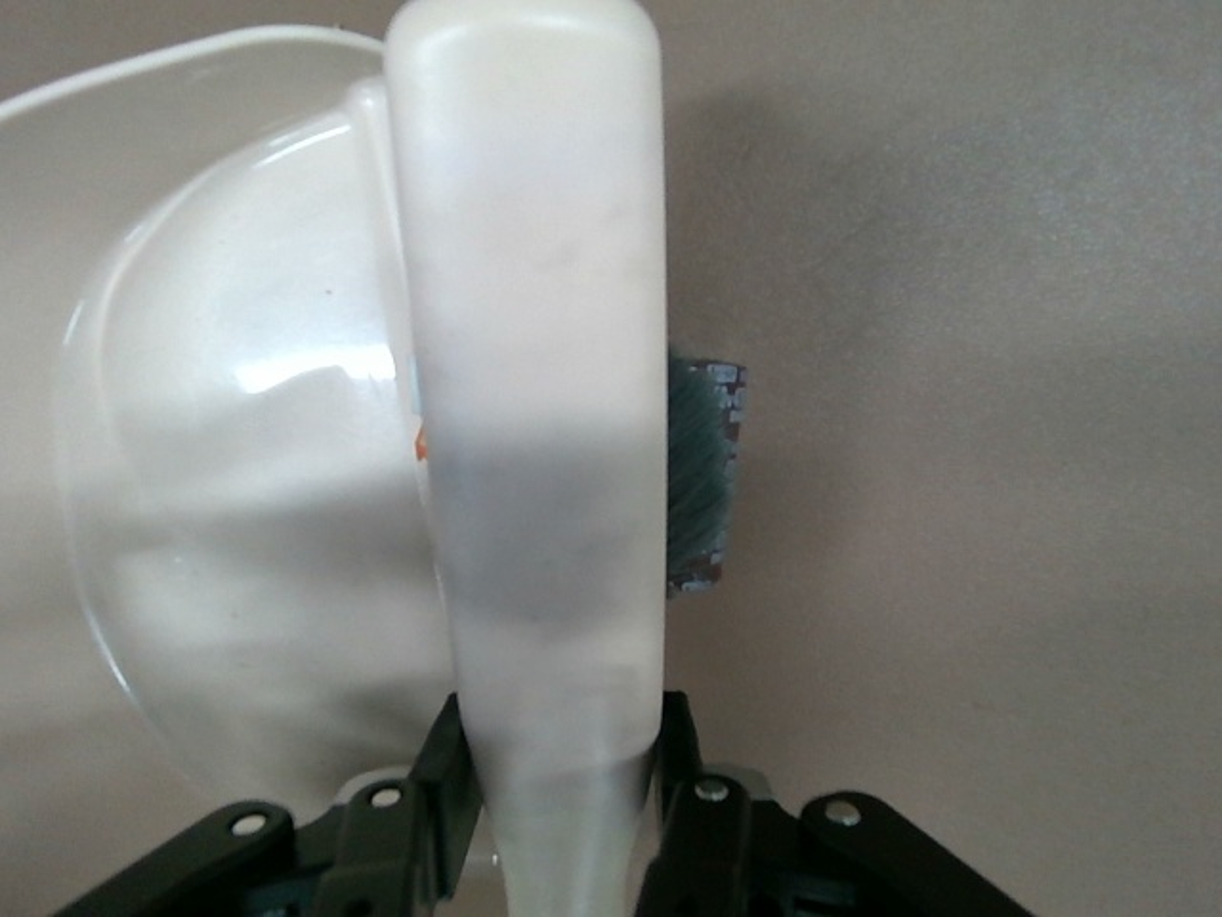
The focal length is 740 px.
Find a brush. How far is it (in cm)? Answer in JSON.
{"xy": [537, 344], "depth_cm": 10.2}
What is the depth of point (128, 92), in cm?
16.2
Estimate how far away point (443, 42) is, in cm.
8.8
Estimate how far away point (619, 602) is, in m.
0.12
